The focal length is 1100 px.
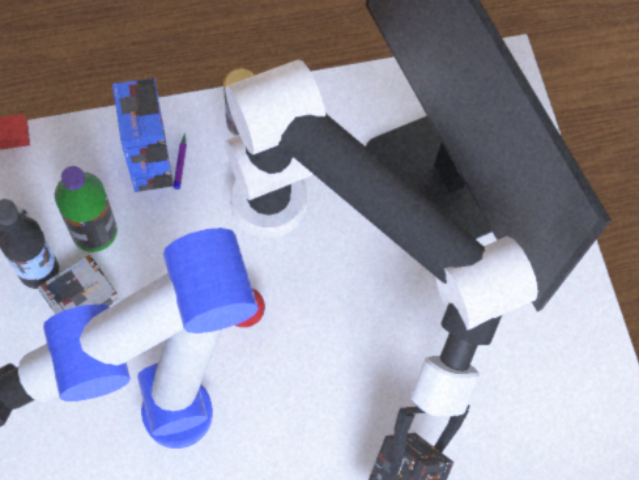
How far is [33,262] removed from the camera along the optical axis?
1.54 metres

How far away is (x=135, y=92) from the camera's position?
1.56 meters

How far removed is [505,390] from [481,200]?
0.28 metres

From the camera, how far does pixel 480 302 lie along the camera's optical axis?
4.344ft

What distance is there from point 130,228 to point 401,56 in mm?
484

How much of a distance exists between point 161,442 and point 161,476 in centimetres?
5.1

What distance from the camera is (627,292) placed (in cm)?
239.6

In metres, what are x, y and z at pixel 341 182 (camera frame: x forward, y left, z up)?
(1.340, -0.027, 0.070)

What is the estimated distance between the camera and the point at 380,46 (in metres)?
2.59

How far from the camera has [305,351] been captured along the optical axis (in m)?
1.62

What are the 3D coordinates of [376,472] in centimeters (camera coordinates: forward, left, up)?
(143.9, -7.5, -30.5)

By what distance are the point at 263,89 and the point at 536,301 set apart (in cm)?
49.3

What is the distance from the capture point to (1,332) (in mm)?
1608

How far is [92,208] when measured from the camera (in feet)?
5.01

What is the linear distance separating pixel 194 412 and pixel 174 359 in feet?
0.67

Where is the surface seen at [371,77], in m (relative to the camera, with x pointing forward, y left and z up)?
(1.787, -0.085, 0.265)

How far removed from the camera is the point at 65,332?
1158mm
